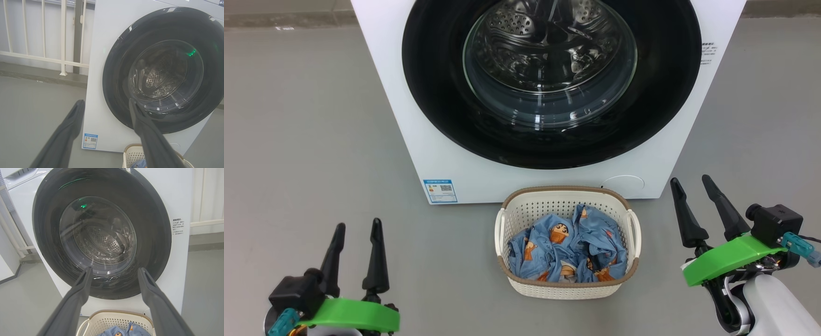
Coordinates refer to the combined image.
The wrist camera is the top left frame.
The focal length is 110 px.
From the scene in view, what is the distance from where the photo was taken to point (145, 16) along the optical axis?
14.01 inches

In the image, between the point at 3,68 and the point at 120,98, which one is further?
the point at 3,68

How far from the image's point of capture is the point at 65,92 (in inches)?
45.36

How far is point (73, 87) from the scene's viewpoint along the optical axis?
129.7cm

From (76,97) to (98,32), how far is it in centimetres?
81.5

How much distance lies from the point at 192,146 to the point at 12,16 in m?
1.923

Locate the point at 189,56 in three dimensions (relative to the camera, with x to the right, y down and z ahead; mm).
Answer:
(292, -102, 438)

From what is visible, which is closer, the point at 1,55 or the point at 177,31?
the point at 177,31

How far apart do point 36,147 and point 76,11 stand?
1188 millimetres

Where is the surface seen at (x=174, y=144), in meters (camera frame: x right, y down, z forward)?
(0.332, 0.326, 0.597)

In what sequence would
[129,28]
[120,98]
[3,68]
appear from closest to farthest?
[129,28], [120,98], [3,68]

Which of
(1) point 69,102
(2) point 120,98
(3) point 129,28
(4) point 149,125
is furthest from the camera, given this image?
(1) point 69,102

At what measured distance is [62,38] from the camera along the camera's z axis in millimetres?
1192

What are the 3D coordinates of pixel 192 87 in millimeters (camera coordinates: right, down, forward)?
(342, 13, 489)

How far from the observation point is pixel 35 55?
127.3 centimetres

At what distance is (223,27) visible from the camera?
14.31 inches

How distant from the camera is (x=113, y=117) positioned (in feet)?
1.690

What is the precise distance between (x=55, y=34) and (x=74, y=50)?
24.5cm

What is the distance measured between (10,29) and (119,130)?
1.458 meters

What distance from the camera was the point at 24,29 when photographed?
1.150m

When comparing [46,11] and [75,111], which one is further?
[46,11]

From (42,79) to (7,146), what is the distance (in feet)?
2.827

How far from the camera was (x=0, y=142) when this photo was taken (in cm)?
54.5
